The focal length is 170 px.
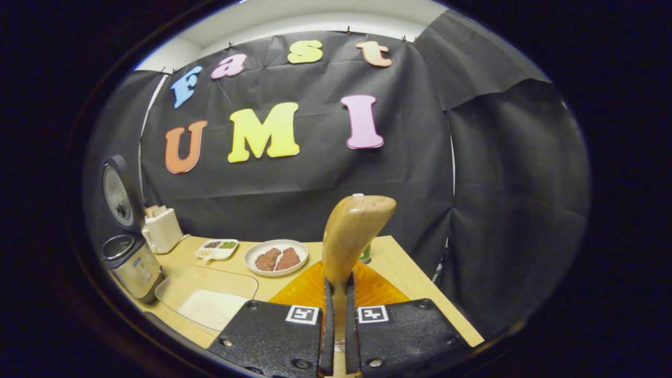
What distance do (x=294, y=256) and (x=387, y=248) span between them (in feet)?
0.963

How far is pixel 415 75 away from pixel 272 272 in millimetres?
1164

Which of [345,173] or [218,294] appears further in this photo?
[345,173]

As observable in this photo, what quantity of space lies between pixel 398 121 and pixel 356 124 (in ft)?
0.680

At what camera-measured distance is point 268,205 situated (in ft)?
2.352

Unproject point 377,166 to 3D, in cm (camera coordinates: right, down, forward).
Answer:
(17.9, -10.9, 73.1)

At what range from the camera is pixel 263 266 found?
0.402 m

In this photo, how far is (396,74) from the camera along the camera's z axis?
660mm

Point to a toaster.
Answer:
(162,229)

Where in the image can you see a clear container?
[208,295]

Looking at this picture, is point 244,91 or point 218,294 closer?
point 218,294

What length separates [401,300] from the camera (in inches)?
2.89

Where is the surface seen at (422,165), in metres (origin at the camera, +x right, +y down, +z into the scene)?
(0.398, -0.126, 0.717)

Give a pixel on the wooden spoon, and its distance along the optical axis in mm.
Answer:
(350, 237), 89 mm

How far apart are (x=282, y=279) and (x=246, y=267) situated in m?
0.133

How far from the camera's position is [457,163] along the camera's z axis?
26.61 inches

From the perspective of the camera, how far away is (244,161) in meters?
0.691

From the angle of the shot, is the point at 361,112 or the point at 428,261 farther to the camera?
the point at 428,261

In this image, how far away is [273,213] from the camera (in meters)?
0.726

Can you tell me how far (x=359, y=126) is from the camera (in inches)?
27.71
